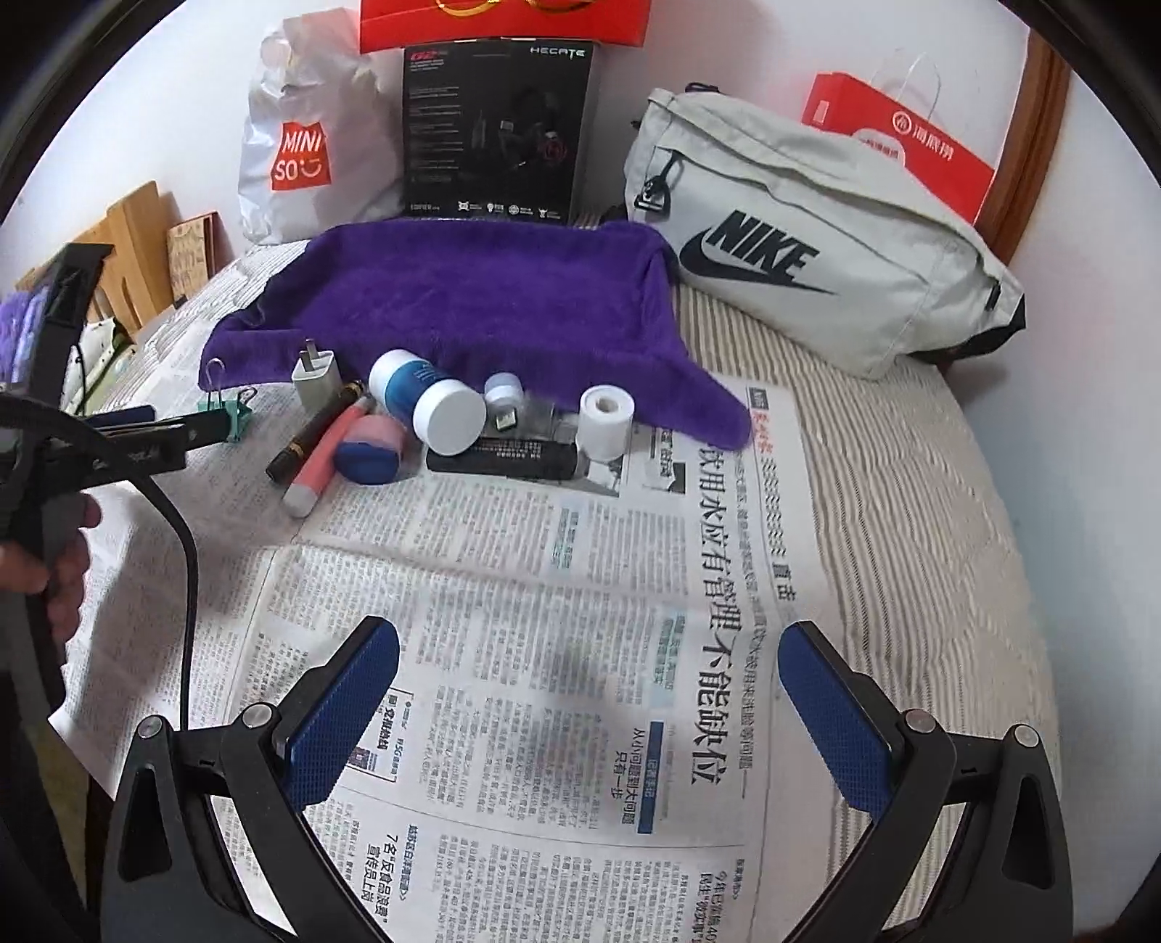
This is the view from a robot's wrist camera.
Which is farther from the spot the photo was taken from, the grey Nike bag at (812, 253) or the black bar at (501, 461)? The grey Nike bag sits farther back.
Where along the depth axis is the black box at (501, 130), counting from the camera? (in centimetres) 35.7 cm.
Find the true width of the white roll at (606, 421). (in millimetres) Close to 29 mm.
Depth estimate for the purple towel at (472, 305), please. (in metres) It's about 0.322 m away.
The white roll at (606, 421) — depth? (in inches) Estimated at 8.9 in.
